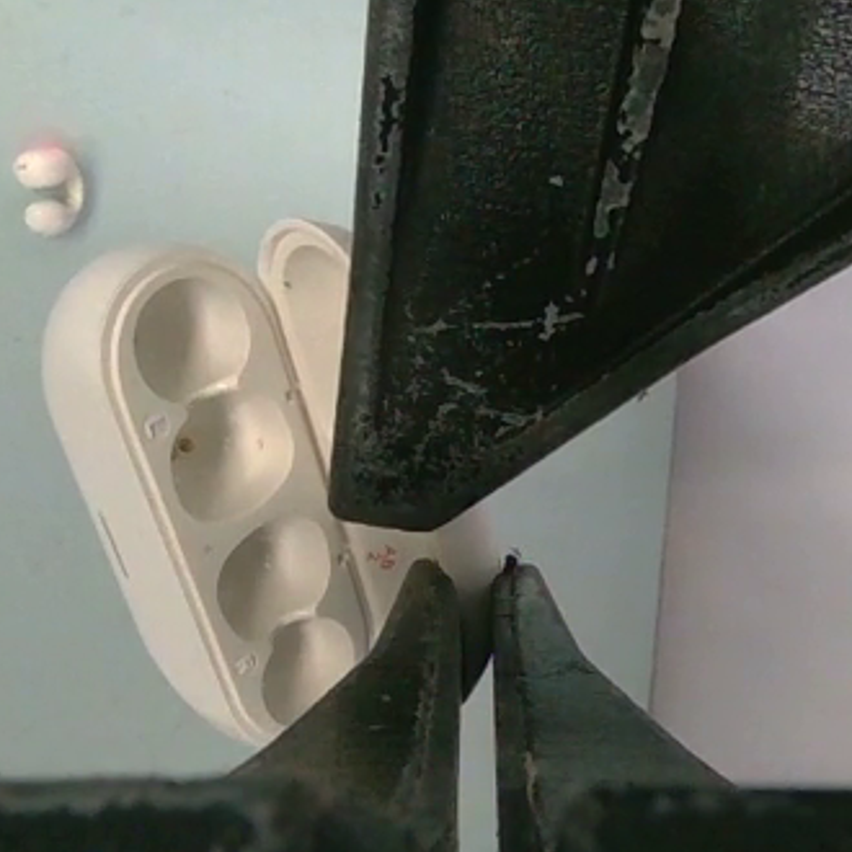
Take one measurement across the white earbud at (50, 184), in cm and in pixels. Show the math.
True size ~ 2.7 cm
Endpoints: (42, 148), (61, 234)
Size in the image = sqrt((61 - 42)**2 + (234 - 148)**2) = 88 px
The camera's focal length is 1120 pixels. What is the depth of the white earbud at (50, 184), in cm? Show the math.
Depth = focal length * true size / size in the image = 1120 * 2.7 / 88 = 34.4 cm
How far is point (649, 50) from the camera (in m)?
0.095
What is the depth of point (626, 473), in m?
0.576
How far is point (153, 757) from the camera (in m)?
0.394
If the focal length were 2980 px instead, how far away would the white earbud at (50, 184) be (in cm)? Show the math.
Depth = focal length * true size / size in the image = 2980 * 2.7 / 88 = 91.4 cm
